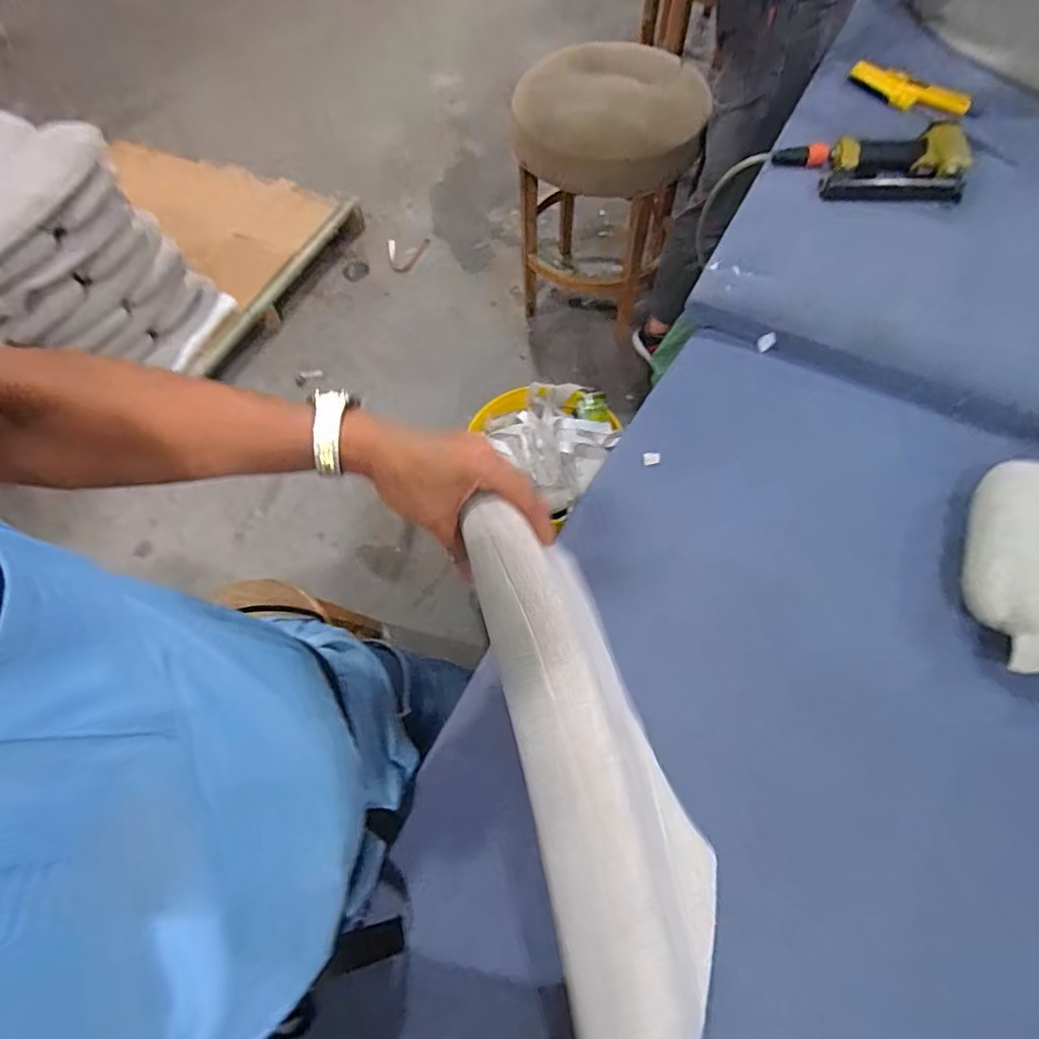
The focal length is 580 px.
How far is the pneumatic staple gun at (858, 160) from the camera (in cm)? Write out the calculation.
Endpoints: (770, 159), (972, 162)
True size ≈ 28.2 cm
Size in the image = √((972 − 770)² + (162 − 159)²) = 202 px
Distance = focal length × true size / size in the image = 580 × 28.2 / 202 = 81.0 cm
